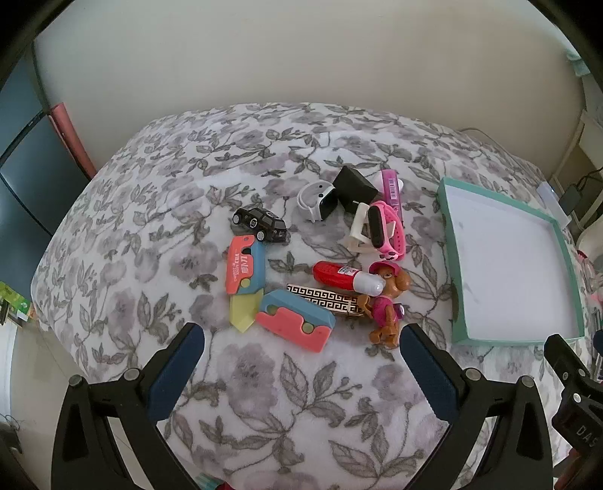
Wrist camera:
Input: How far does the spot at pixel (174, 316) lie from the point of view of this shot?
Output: 23.9 cm.
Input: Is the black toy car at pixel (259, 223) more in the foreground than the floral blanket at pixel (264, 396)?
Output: no
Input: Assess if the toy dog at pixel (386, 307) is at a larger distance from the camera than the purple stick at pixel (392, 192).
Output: no
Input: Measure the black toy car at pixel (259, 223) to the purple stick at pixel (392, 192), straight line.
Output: Roughly 16.6 cm.
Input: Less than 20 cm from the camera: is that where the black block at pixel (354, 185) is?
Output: no
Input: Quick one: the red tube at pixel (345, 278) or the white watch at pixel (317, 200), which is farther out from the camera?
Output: The white watch is farther.
